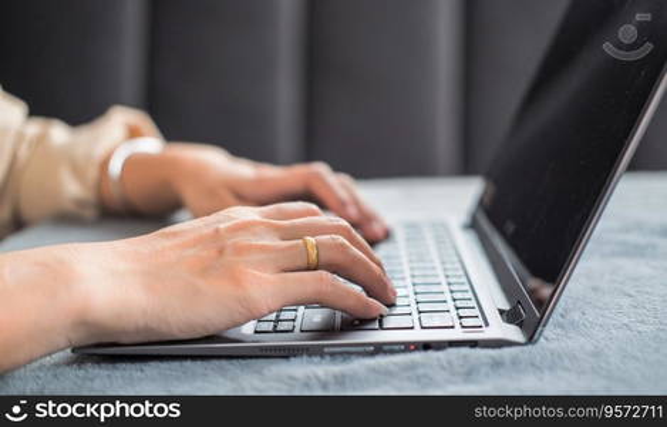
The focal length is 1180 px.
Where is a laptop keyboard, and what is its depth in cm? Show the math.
Location: (414, 285)
Edge pixels: (255, 330), (462, 271)
Size in the image = √((462 − 255)² + (330 − 271)²) = 215 px
Physical size ≈ 10.5 cm
Depth = focal length × physical size / size in the image = 1180 × 10.5 / 215 = 57.6 cm
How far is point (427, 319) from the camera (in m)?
0.522
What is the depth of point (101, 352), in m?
0.507
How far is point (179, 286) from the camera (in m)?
0.510
